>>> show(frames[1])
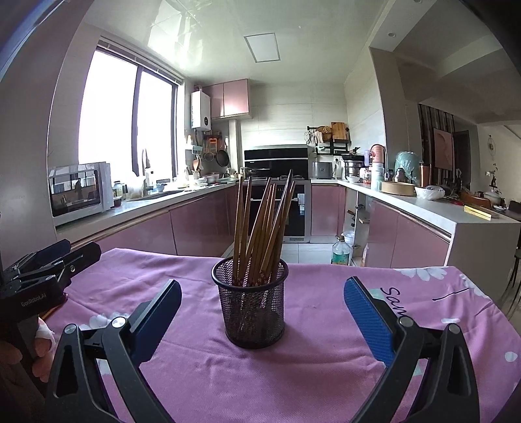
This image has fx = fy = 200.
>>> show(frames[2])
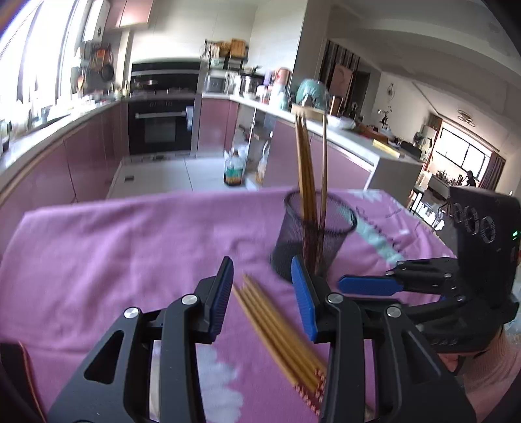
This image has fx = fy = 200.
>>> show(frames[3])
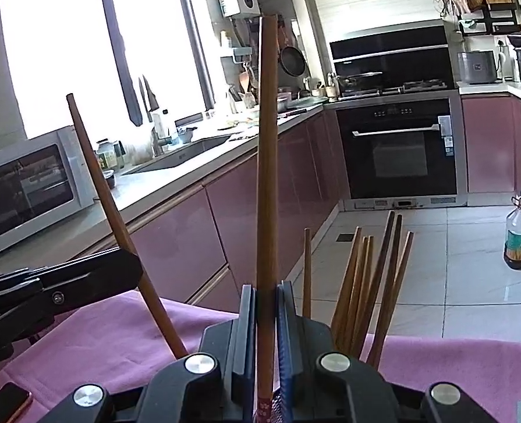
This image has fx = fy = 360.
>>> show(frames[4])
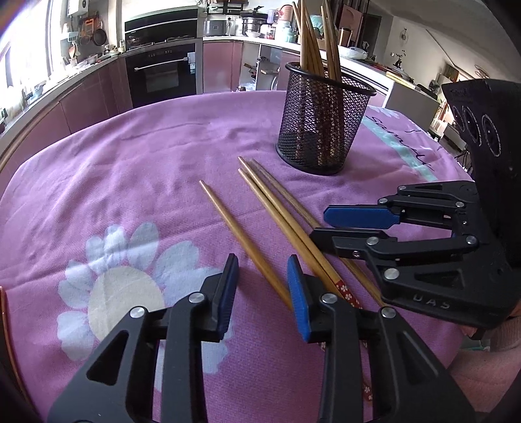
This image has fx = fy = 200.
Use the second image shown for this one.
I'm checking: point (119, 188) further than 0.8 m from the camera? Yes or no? yes
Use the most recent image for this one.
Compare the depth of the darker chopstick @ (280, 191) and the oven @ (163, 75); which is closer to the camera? the darker chopstick
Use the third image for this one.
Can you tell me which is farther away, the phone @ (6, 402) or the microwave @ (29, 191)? the microwave
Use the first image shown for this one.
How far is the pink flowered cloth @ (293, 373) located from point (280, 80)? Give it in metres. 3.12 m
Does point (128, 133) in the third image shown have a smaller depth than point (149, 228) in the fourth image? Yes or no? no
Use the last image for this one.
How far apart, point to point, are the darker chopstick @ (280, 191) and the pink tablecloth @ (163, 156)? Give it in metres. 0.13 m
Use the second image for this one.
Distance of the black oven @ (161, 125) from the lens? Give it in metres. 1.86 m
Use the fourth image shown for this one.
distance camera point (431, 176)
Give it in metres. 0.23 m
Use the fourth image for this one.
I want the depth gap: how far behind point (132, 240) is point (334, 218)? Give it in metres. 0.03 m
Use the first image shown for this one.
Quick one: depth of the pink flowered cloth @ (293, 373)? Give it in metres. 0.17 m
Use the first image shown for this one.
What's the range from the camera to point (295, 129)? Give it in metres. 2.59 m
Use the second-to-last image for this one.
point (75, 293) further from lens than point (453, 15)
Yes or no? no
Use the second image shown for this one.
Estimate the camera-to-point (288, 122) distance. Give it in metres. 1.17 m
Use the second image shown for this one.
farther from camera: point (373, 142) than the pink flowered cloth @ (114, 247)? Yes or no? yes
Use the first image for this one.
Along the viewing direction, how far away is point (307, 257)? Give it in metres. 2.07 m
